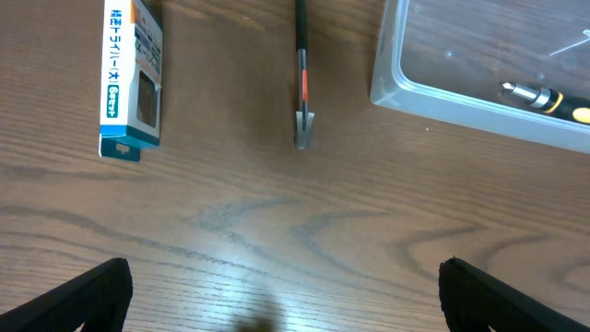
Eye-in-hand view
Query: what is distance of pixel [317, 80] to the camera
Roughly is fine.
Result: 34 cm
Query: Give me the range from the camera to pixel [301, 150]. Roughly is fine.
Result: 33 cm
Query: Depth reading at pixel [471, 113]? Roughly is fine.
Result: 28 cm
